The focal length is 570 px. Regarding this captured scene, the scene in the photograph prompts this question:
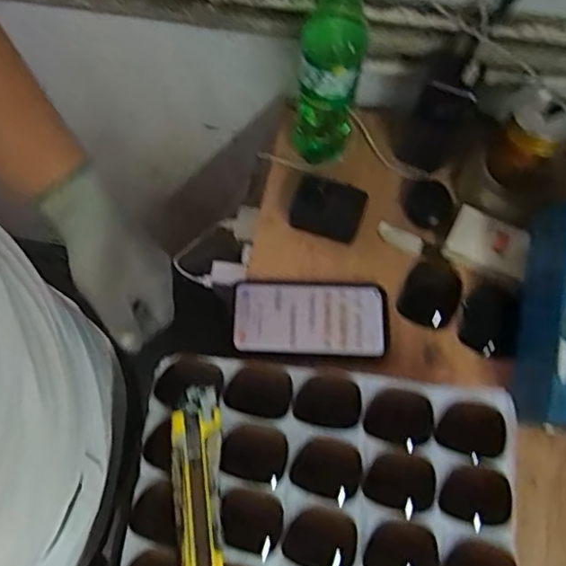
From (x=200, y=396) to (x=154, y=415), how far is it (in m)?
0.05

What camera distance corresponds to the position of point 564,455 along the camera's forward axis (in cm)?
56.5

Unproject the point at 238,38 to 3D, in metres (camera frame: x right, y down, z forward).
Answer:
(-0.053, -0.285, 0.666)

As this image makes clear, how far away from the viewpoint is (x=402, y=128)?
29.12 inches

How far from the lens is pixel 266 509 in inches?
17.74

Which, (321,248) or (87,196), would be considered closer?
(87,196)

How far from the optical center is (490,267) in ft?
2.01

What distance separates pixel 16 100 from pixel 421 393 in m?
0.39

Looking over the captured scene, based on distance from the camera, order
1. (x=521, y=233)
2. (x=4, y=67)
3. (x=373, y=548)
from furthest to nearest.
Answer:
(x=521, y=233)
(x=373, y=548)
(x=4, y=67)

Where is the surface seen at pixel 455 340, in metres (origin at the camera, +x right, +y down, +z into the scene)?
(0.177, 0.059, 0.601)

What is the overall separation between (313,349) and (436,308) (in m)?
0.15

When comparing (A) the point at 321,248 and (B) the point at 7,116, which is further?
(A) the point at 321,248

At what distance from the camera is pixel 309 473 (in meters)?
0.50

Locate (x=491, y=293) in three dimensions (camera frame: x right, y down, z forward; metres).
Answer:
(0.222, 0.011, 0.625)

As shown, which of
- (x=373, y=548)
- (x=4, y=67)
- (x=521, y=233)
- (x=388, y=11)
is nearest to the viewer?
(x=4, y=67)

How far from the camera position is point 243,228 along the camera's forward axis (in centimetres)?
73.5

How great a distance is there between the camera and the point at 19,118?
412mm

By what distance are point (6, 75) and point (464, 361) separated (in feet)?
1.59

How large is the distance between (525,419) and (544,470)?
2.26 inches

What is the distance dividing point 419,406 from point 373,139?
13.08 inches

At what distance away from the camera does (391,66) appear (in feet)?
2.08

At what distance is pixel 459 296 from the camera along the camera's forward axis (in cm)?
63.7
